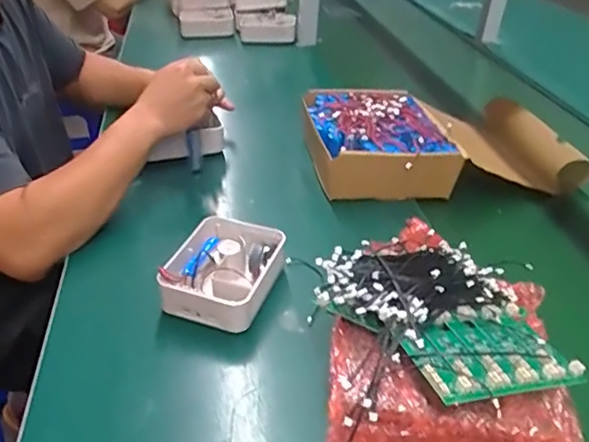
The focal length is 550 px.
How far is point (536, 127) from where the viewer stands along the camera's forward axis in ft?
2.751

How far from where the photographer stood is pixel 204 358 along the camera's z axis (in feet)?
1.716

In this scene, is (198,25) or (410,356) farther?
(198,25)

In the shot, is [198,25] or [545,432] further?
[198,25]

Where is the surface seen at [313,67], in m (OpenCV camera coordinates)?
(0.042, -0.347, 1.250)

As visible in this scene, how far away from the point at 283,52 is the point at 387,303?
0.929 m

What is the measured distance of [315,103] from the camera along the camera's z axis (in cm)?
80.9

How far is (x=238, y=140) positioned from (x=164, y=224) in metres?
0.364

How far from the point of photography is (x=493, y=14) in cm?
125.9

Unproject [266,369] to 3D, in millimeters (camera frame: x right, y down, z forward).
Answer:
(-26, 138, 515)

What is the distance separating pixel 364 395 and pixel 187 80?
1.500ft

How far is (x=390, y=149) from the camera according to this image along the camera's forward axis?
2.313 ft

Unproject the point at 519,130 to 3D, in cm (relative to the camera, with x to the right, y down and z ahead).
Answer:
(33.9, -13.7, 85.6)

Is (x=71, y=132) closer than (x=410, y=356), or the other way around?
(x=410, y=356)

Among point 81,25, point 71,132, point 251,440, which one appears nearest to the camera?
point 251,440

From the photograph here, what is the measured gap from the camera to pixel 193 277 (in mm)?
557

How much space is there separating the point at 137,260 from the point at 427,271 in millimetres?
317

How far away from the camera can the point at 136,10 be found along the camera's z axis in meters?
1.484

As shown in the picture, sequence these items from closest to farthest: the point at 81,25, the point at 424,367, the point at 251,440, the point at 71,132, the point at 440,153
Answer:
the point at 424,367 → the point at 251,440 → the point at 440,153 → the point at 71,132 → the point at 81,25

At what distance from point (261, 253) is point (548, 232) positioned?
40.7 centimetres

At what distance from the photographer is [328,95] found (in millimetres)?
818

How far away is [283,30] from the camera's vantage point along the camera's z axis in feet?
4.079

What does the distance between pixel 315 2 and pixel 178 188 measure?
2.202 feet
